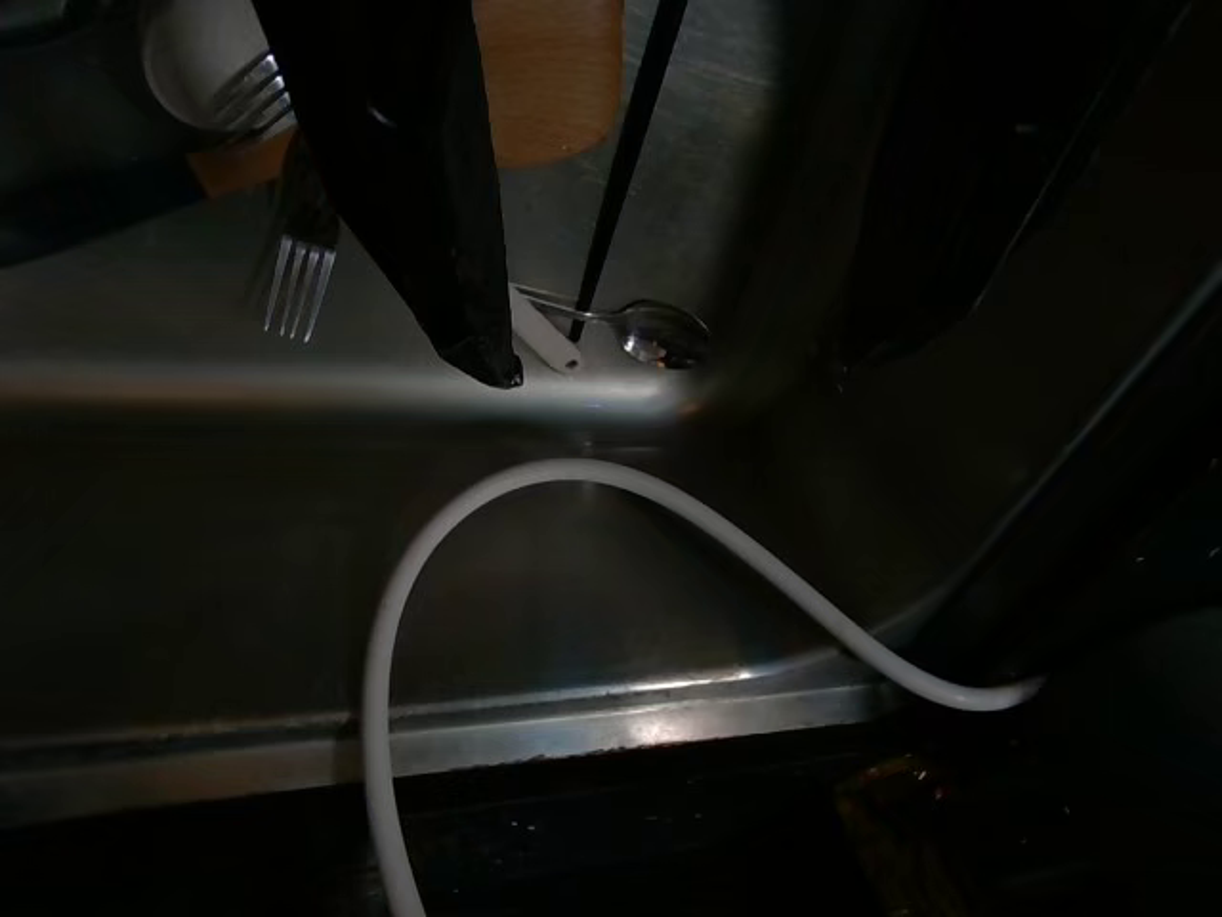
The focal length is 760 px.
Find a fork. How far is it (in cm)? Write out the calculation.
Position in the image: (294, 276)
Endpoints: (276, 234), (337, 242)
Apparent size = sqrt((337 - 276)^2 + (242 - 234)^2) = 62 px
Physical size: about 2.7 cm
Depth = focal length * physical size / apparent size = 760 * 2.7 / 62 = 33.1 cm
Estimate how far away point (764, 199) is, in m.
0.400
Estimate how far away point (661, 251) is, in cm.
41.1
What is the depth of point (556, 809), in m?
0.345
